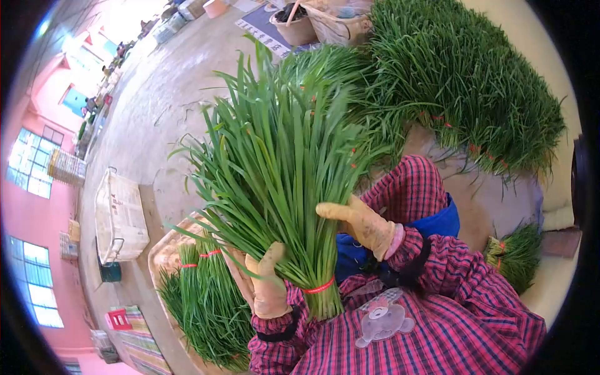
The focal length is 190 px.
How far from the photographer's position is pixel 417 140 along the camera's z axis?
0.721 metres

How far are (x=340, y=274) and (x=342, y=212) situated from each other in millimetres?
253

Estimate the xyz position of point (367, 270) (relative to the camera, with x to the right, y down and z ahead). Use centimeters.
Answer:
(18.0, 21.1, 40.9)

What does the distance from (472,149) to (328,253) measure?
84.9cm

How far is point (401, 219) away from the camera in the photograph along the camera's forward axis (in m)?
0.357

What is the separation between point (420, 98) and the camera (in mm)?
593

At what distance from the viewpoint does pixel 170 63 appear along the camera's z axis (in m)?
1.829

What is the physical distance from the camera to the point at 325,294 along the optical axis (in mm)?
313

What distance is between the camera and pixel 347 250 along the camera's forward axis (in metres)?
0.428

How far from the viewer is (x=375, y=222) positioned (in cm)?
26.2

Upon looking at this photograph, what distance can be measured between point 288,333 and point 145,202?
147.1 cm

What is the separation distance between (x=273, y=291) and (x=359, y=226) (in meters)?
0.173

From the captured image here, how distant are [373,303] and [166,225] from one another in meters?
1.310

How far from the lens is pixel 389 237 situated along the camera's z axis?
0.841ft

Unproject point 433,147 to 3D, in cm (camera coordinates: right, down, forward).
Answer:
(64.6, -16.5, 70.6)

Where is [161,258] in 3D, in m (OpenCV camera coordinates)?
(-0.603, 0.342, 0.678)

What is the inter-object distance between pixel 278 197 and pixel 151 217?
1.390m

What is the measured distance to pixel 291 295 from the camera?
453 mm
